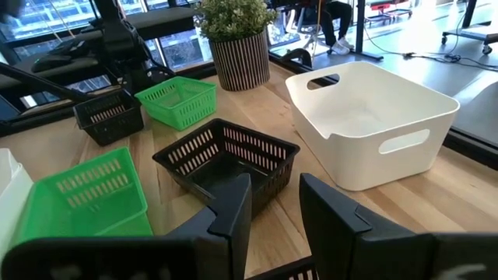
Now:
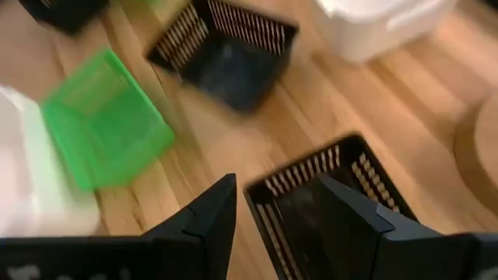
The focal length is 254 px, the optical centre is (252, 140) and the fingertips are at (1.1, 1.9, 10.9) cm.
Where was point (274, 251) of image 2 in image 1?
out of view
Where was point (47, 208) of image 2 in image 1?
out of view
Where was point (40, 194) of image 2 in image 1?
out of view
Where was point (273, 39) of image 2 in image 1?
[275, 159]
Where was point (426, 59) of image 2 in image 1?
[425, 194]
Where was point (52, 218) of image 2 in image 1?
out of view
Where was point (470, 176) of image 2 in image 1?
out of view
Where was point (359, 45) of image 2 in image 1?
[354, 164]
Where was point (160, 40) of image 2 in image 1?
[173, 148]
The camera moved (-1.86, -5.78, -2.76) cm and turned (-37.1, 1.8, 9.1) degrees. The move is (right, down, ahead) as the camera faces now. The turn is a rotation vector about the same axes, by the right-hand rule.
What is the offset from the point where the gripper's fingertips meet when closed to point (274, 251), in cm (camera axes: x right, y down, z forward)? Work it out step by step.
Same point in image 1: out of view, so can't triangulate
Depth by eye ≈ 21.0 cm
Right of the camera = (x − centre x) × depth ÷ focal length = (274 − 252) × 21.0 ÷ 254 = 1.8 cm
Down from the camera = (y − centre y) × depth ÷ focal length = (251 − 140) × 21.0 ÷ 254 = 9.2 cm
From the fingertips = (right, down, depth) − fingertips = (1.8, 9.2, 21.0) − (1.1, 1.9, 10.9) = (0.7, 7.3, 10.1) cm
Would the fingertips close on that exact spot? no
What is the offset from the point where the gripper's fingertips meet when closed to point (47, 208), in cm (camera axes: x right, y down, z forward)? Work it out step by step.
Same point in image 1: out of view, so can't triangulate
Depth by eye ≈ 25.1 cm
Right of the camera ≈ -20.6 cm
Down from the camera ≈ 6.8 cm
From the fingertips = (right, down, depth) − fingertips = (-20.6, 6.8, 25.1) − (1.1, 1.9, 10.9) = (-21.7, 4.9, 14.2) cm
Would the fingertips close on that exact spot? no
